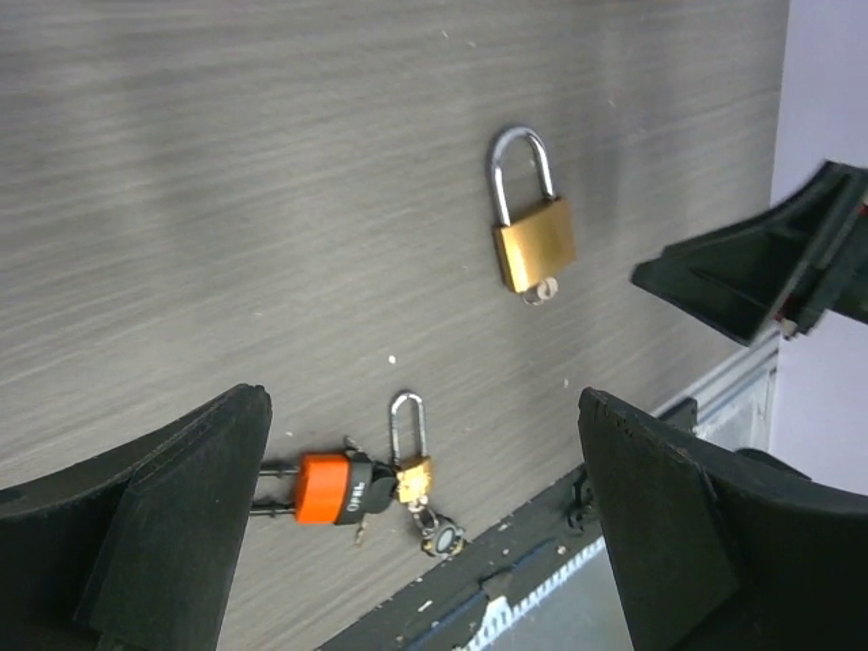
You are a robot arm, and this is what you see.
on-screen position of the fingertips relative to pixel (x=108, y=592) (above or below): Above
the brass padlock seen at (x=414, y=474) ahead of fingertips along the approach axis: 8.0 centimeters
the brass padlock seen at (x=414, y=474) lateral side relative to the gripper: Left
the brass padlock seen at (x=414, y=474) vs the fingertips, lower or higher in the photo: Lower
